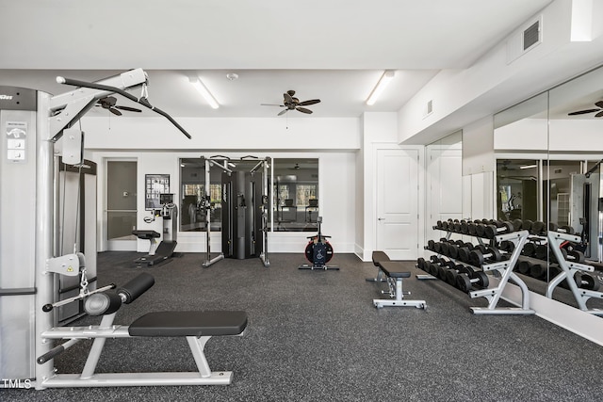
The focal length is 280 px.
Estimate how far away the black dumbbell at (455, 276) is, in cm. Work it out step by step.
Edge pixels: (440, 278), (472, 278)
True size ≈ 38.1 cm
Size in the image = 472 - 440 = 32 px
Distance = focal length * true size / size in the image = 280 * 38.1 / 32 = 333.4 cm
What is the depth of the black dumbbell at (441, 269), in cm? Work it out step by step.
Edge pixels: (429, 272), (456, 272)
True size ≈ 35.1 cm
Size in the image = 456 - 429 = 27 px
Distance = focal length * true size / size in the image = 280 * 35.1 / 27 = 364.0 cm
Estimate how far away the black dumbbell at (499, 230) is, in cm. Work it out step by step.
Edge pixels: (484, 229), (514, 229)
True size ≈ 33.7 cm
Size in the image = 514 - 484 = 30 px
Distance = focal length * true size / size in the image = 280 * 33.7 / 30 = 314.5 cm
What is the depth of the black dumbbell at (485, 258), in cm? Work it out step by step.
Edge pixels: (469, 257), (502, 256)
True size ≈ 37.5 cm
Size in the image = sqrt((502 - 469)^2 + (257 - 256)^2) = 33 px
Distance = focal length * true size / size in the image = 280 * 37.5 / 33 = 318.2 cm
